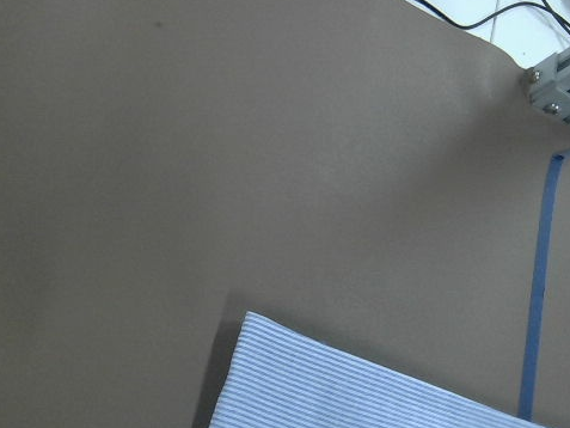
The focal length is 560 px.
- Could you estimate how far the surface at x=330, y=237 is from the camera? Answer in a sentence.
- I'd estimate 309 millimeters.
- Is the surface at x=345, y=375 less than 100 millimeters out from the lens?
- No.
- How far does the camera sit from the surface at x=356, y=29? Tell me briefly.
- Somewhere near 366 millimeters.
